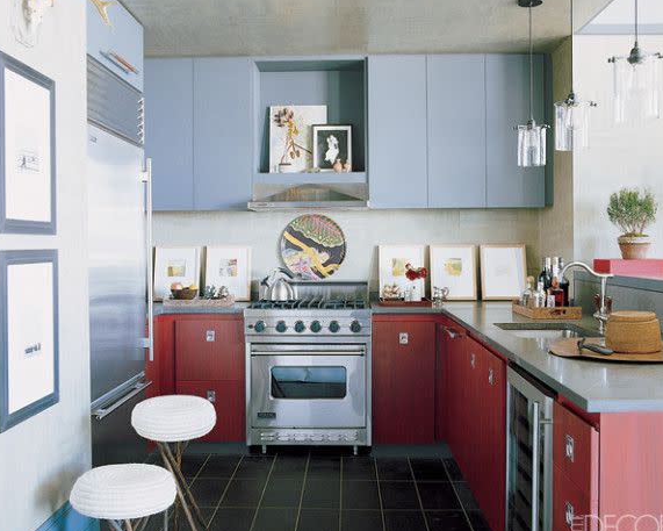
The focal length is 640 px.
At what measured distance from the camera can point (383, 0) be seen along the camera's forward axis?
3315mm

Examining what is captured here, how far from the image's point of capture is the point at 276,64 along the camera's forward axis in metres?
4.29

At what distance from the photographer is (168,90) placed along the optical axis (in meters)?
4.21

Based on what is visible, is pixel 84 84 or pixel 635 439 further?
pixel 84 84

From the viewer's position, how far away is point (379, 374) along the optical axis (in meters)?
3.94

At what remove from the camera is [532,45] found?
4.00 m

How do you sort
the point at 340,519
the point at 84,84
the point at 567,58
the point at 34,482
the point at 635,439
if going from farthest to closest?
the point at 567,58, the point at 340,519, the point at 84,84, the point at 34,482, the point at 635,439

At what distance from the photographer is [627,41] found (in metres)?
3.75

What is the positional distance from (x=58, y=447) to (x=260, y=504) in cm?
129

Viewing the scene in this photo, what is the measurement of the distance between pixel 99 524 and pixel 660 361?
7.05ft

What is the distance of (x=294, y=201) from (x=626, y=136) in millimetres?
2032

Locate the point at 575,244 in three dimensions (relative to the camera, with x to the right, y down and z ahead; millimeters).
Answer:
(1450, -124, 3815)

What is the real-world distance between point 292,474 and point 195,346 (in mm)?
983

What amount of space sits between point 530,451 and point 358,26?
2568 mm

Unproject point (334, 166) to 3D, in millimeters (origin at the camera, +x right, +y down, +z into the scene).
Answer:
(23, -661, 4306)

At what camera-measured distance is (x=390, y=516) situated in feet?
9.97

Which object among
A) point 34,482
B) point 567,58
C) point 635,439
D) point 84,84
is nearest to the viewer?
point 635,439

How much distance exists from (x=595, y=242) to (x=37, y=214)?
3.07 meters

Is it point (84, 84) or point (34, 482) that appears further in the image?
point (84, 84)

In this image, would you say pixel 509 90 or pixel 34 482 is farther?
pixel 509 90

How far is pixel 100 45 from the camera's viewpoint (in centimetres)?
287

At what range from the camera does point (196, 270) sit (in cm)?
451

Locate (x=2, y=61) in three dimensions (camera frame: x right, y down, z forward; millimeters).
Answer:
(-900, -560, 1768)
